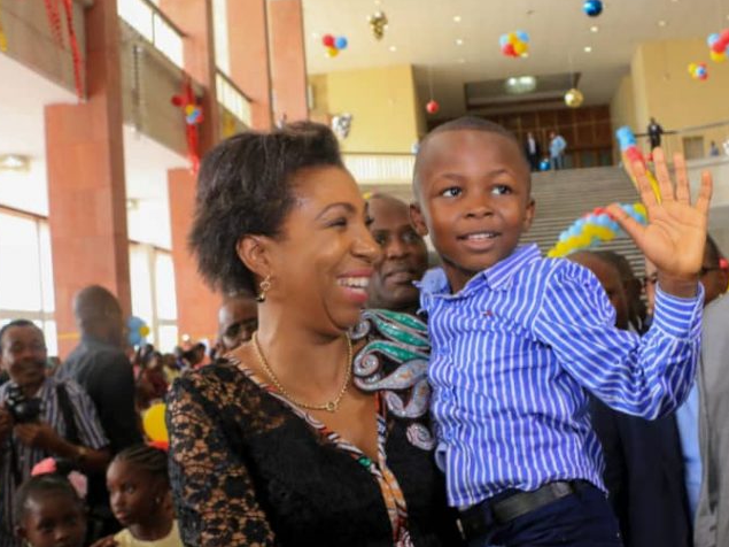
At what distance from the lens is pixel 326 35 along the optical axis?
82.8ft

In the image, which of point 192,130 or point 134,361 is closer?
point 134,361

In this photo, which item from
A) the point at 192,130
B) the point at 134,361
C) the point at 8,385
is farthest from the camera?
the point at 192,130

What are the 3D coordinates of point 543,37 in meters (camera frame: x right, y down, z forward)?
(4.47, -5.88, 26.72)

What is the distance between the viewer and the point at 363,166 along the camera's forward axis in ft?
83.7

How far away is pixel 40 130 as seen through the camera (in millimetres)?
13874

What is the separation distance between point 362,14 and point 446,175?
75.4 ft

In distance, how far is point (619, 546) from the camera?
1784mm

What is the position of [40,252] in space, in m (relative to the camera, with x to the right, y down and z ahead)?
(-6.34, -0.41, 21.04)

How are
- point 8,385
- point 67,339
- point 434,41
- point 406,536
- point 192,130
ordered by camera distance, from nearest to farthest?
1. point 406,536
2. point 8,385
3. point 67,339
4. point 192,130
5. point 434,41

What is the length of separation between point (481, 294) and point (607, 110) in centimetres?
3353

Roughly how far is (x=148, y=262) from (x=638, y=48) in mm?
13790

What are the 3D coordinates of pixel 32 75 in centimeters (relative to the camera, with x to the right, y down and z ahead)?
(-332, -198, 1081)

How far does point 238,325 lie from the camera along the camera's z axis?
4.52 m

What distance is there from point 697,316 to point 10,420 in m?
3.32

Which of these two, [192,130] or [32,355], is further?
[192,130]

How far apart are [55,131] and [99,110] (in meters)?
0.55

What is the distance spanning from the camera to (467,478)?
170 cm

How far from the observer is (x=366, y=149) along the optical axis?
94.6 ft

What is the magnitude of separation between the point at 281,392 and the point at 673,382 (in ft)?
2.05

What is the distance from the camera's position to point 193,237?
6.04 ft

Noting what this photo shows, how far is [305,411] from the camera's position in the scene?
5.55ft
